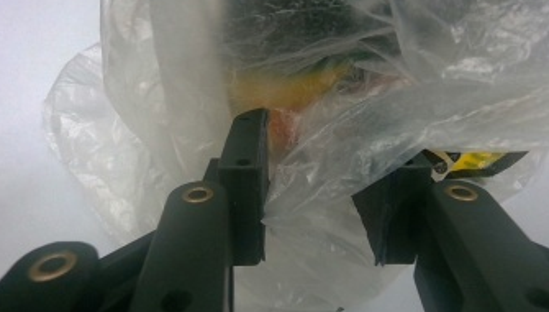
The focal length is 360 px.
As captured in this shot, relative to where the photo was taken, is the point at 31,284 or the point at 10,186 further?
the point at 10,186

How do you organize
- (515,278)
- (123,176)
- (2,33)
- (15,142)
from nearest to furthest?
1. (515,278)
2. (123,176)
3. (15,142)
4. (2,33)

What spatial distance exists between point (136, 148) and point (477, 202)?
128 millimetres

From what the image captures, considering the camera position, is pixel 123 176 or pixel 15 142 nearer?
pixel 123 176

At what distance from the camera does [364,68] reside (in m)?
0.099

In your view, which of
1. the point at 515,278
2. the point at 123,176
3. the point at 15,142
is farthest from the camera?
the point at 15,142

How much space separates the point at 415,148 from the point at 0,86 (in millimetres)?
216

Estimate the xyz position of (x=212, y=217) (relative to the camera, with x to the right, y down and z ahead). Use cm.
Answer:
(-1.2, 1.2, 7.0)

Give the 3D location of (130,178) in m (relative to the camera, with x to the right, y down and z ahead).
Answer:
(-0.057, 0.009, 0.144)

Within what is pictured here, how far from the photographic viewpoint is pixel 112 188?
0.142 metres

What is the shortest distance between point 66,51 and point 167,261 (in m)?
0.208

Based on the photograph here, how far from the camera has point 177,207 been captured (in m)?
0.073

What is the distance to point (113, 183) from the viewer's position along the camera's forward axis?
14.3 cm

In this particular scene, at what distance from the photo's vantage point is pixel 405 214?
81 mm

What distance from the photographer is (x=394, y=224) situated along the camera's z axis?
8.2 centimetres

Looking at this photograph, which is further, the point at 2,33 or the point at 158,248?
the point at 2,33

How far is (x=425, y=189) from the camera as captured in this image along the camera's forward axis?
0.079m

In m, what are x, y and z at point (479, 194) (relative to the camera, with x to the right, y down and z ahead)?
(0.043, 0.008, 0.074)

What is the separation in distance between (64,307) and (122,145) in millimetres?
108

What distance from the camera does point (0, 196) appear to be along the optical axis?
0.154 metres

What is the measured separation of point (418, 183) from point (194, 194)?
5.0cm

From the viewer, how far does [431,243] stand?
2.81 inches

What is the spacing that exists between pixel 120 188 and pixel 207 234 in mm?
89
